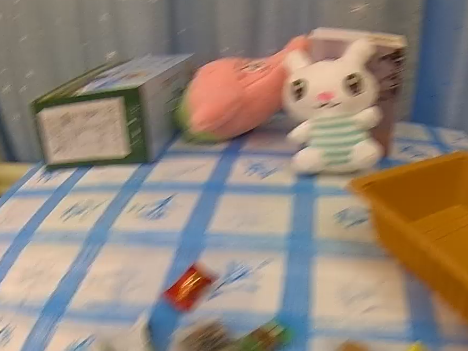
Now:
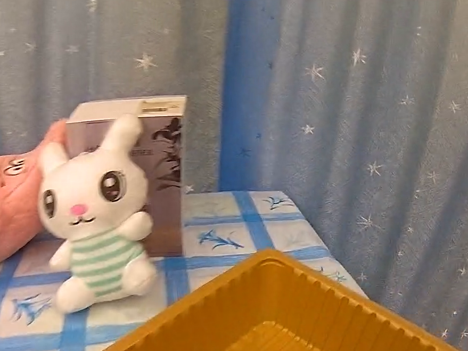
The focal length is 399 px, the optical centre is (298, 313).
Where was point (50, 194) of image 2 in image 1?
[301, 82]
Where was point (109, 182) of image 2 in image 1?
[352, 81]
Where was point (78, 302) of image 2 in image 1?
[312, 165]
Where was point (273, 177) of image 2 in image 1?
[456, 119]
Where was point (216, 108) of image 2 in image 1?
[414, 55]
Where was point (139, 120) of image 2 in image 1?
[372, 44]
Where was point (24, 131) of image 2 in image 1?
[242, 49]
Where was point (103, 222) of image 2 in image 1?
[344, 108]
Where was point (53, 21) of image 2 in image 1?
out of view
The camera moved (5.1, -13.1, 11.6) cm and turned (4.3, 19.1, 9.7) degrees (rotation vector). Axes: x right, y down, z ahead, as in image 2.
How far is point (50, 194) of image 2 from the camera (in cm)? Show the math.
In image 1: (301, 82)
Lens distortion: too large to triangulate
Depth by eye ≈ 33.1 cm
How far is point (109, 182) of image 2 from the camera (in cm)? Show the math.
In image 1: (352, 81)
Lens distortion: too large to triangulate
Depth by eye ≈ 33.5 cm
